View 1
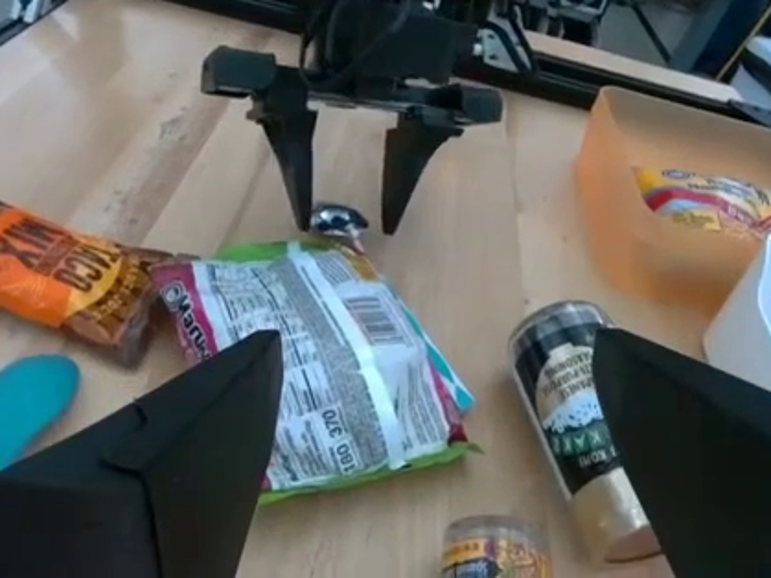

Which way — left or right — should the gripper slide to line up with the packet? left
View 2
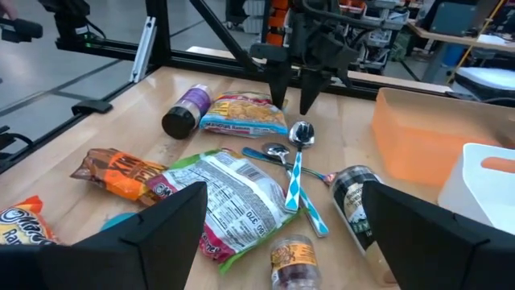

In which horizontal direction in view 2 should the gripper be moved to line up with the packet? left
